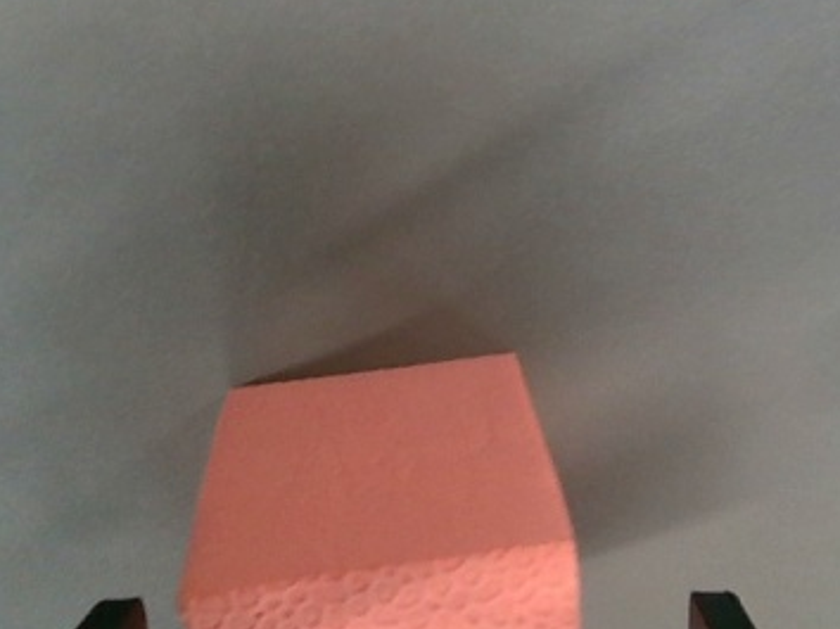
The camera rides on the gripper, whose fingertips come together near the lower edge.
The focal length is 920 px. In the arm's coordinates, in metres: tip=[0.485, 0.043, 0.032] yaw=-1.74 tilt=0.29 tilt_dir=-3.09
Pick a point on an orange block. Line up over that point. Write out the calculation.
Orange block: pixel (383, 587)
Where the gripper would land: (420, 611)
Offset right in the image ≈ -0.005 m
Offset up in the image ≈ 0.029 m
Image right, in the arm's axes = (cos(yaw), sin(yaw)) = (cos(-1.74), sin(-1.74)) = (-0.168, -0.986)
Image up, in the arm's axes = (-sin(yaw), cos(yaw)) = (0.986, -0.168)
Move = offset right × image right + offset up × image up = -0.005 × (-0.168, -0.986) + 0.029 × (0.986, -0.168) = (0.029, 0.000) m
New position = tip + move = (0.485, 0.043) + (0.029, 0.000) = (0.514, 0.043) m
Distance to move = √(0.029² + 0.000²) = 0.029 m
Already lined up (within 0.02 m)? 0.029 ≥ 0.02, so no
